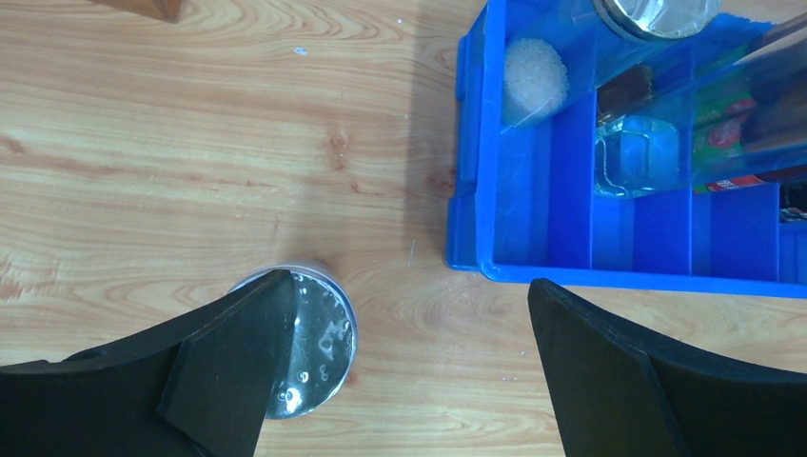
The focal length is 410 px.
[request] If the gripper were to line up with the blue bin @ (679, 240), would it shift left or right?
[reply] Right.
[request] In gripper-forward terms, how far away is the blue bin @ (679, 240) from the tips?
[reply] 0.114 m ahead.
